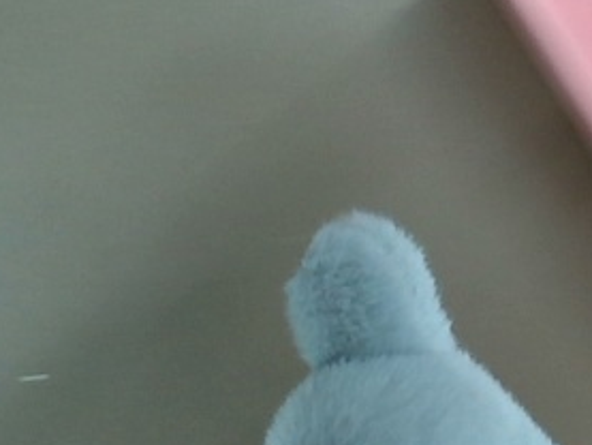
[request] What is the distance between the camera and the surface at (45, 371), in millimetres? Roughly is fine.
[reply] 422 millimeters
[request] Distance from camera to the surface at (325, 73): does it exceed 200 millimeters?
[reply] Yes
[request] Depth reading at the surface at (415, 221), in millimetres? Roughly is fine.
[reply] 389 millimeters
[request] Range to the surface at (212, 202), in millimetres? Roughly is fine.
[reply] 393 millimeters
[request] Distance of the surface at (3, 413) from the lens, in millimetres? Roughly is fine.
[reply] 429 millimeters
